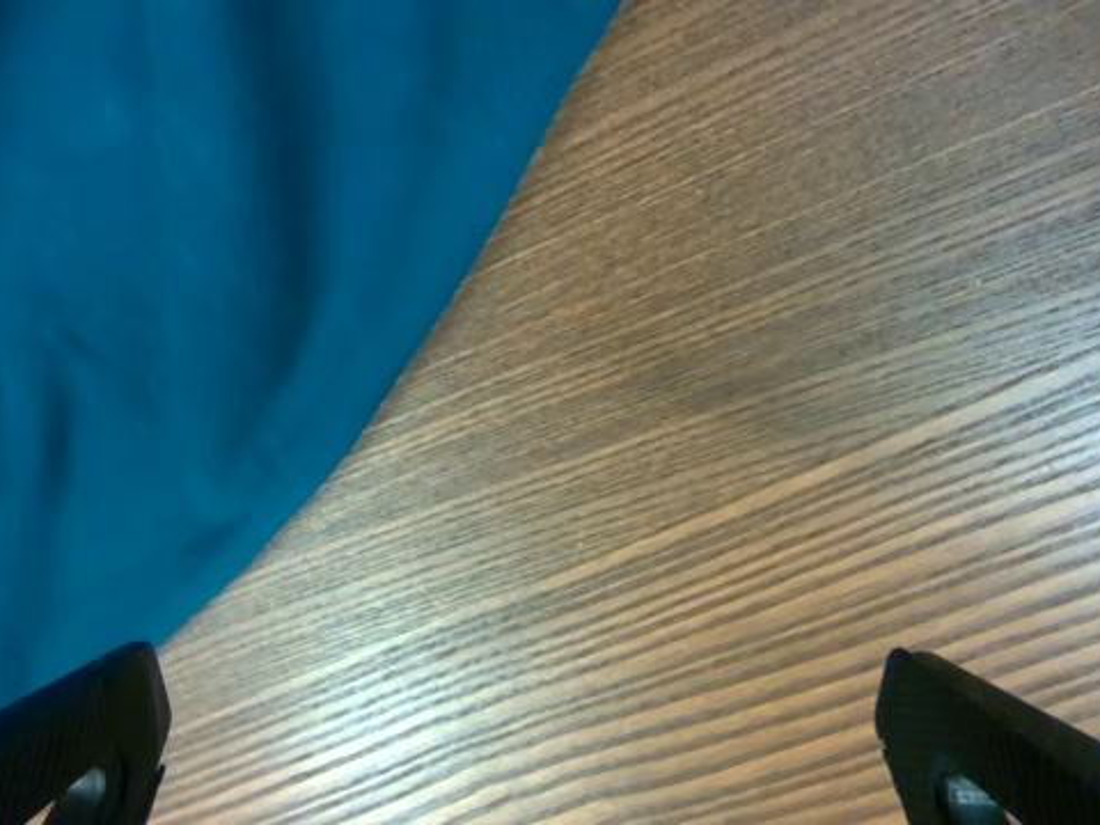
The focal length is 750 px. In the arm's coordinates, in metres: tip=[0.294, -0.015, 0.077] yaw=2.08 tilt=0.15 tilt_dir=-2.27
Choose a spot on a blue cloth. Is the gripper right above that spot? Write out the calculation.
Blue cloth: at (161, 195)
Spot straight below the gripper: (559, 448)
Gap right in the picture ≈ -0.091 m
Gap up in the picture ≈ 0.059 m
Picture right, in the arm's axes = (cos(yaw), sin(yaw)) = (cos(2.08), sin(2.08)) = (-0.487, 0.873)
Picture up, in the arm's axes = (-sin(yaw), cos(yaw)) = (-0.873, -0.487)
Move = gap right × picture right + gap up × picture up = -0.091 × (-0.487, 0.873) + 0.059 × (-0.873, -0.487) = (-0.007, -0.108) m
Goal = tip + move = (0.294, -0.015) + (-0.007, -0.108) = (0.287, -0.123) m
Length of the move = √((-0.007)² + (-0.108)²) = 0.108 m
Lined up (within 0.02 m)? 0.108 ≥ 0.02, so no
